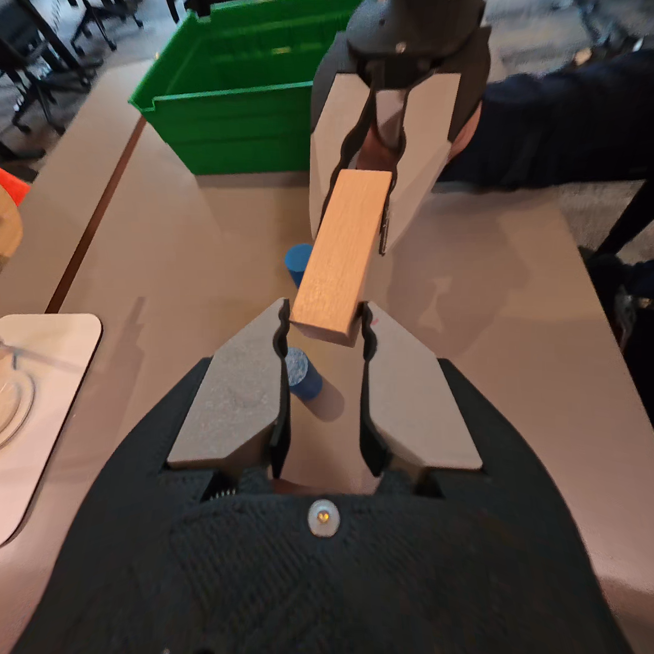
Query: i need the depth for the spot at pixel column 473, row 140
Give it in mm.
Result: 263 millimetres
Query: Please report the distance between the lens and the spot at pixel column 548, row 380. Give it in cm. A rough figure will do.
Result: 22 centimetres
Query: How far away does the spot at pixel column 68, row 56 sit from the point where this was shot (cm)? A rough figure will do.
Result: 235 centimetres
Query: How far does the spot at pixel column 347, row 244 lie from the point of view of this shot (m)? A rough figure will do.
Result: 0.14 metres
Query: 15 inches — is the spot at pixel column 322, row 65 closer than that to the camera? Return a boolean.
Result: true
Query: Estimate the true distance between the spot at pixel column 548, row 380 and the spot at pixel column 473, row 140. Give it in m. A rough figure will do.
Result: 0.23 metres
